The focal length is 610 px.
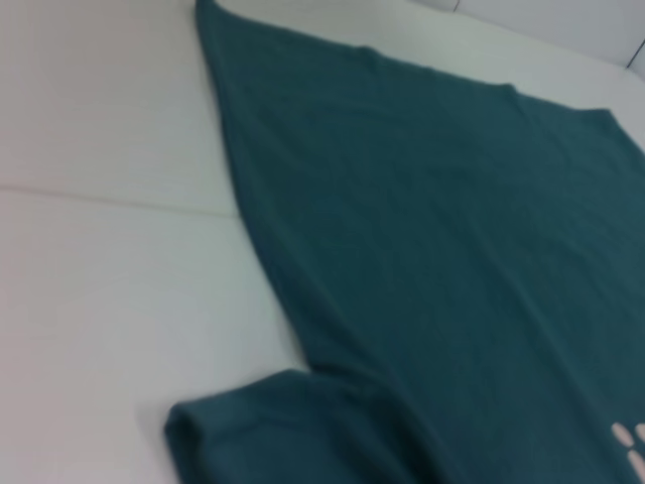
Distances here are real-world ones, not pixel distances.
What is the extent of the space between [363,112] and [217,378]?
330 mm

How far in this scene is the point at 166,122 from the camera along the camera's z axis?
0.409 m

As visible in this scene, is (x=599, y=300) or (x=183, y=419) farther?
(x=599, y=300)

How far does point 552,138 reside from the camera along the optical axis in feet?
2.163

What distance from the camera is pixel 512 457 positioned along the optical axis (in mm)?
283

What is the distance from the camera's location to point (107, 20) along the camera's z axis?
493mm

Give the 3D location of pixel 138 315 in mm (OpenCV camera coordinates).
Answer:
(-79, 31, 275)

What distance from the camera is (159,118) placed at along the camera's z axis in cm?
40.9

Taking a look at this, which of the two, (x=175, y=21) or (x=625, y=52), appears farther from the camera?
(x=625, y=52)

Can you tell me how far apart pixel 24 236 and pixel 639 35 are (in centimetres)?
111.9

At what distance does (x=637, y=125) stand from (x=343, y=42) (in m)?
0.440

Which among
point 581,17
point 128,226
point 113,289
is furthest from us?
point 581,17

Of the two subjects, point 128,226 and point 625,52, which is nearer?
point 128,226

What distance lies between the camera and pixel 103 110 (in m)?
0.392

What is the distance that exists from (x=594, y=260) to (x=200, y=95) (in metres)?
0.322

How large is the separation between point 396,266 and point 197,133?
0.160m

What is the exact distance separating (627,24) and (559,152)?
58.4 centimetres

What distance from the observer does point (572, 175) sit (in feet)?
1.956

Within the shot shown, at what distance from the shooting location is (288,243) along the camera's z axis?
13.70 inches

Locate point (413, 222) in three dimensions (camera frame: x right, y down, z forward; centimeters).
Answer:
(6.7, -1.6, 42.0)

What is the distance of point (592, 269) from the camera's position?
0.460 m

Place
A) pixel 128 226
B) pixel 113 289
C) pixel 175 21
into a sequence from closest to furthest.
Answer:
1. pixel 113 289
2. pixel 128 226
3. pixel 175 21

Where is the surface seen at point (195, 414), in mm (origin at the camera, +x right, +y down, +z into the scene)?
(-47, 65, 239)
